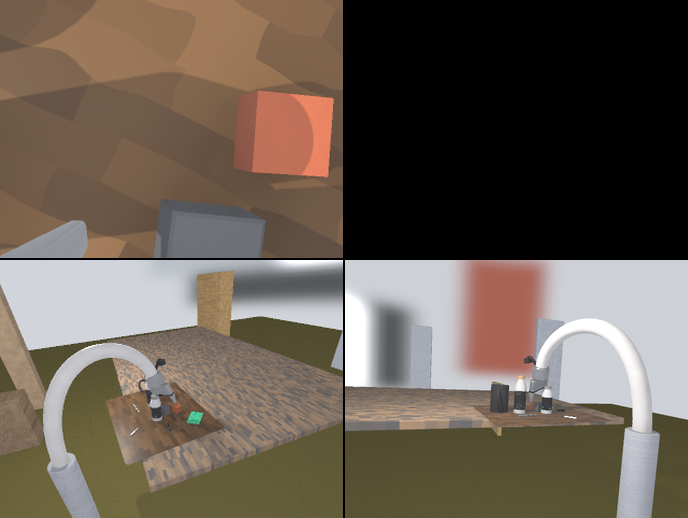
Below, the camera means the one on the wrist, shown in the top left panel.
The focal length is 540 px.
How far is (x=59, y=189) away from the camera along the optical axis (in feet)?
0.699

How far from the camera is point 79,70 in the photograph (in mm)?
215

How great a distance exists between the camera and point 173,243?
178 mm

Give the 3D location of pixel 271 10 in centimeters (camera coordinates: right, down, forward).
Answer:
(4.2, -4.9, 22.5)

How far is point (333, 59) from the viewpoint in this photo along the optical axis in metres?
0.228

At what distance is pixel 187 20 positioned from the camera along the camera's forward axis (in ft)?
0.723

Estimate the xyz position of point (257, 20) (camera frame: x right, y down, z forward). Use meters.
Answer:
(0.036, -0.045, 0.224)

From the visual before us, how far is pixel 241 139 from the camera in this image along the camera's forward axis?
0.212 m

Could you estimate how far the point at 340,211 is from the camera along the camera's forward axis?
0.745ft

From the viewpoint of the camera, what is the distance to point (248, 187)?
0.729 ft

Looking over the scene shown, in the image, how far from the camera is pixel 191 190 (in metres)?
0.219
